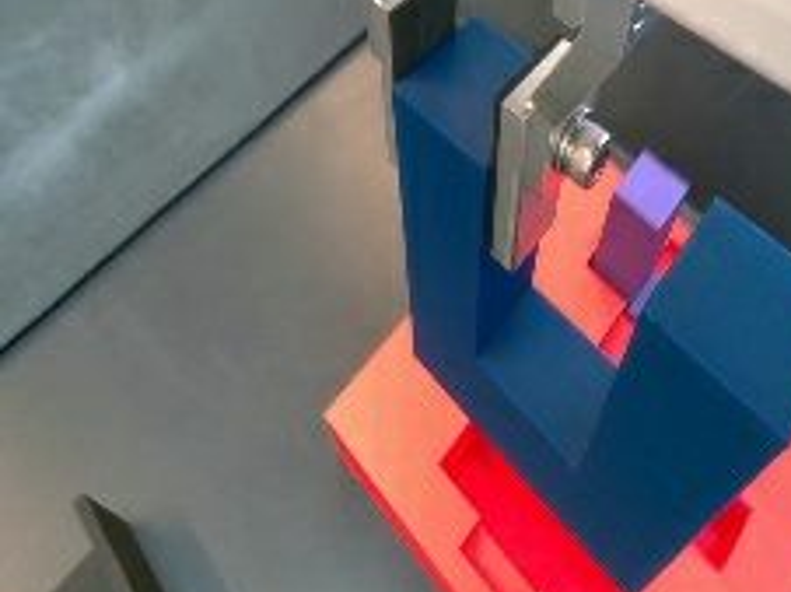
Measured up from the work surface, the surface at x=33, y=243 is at 27 millimeters.
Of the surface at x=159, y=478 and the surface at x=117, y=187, the surface at x=117, y=187 is higher.
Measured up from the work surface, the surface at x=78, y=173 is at 37 millimeters.
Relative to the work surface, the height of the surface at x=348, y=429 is 53 millimeters.
